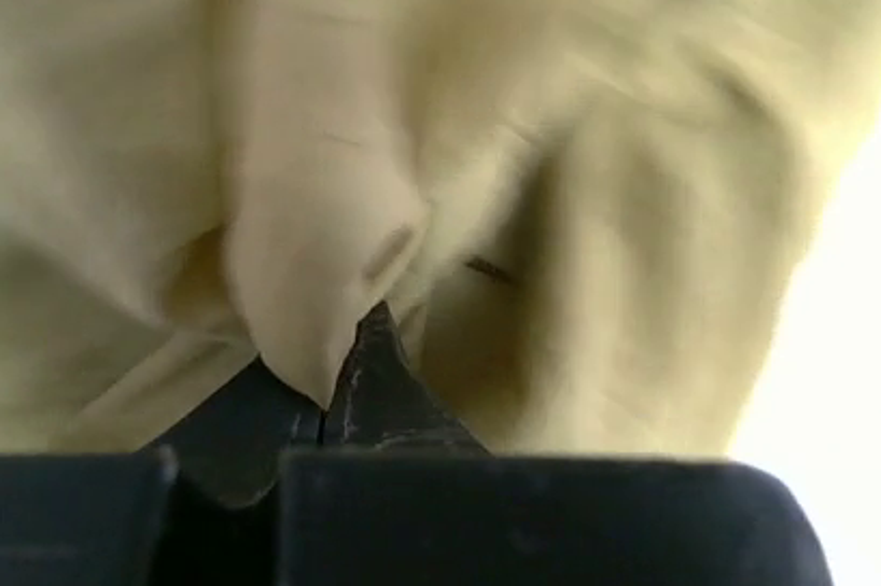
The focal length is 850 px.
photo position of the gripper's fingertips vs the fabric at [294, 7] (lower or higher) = lower
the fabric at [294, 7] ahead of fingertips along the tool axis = 4.3 centimetres
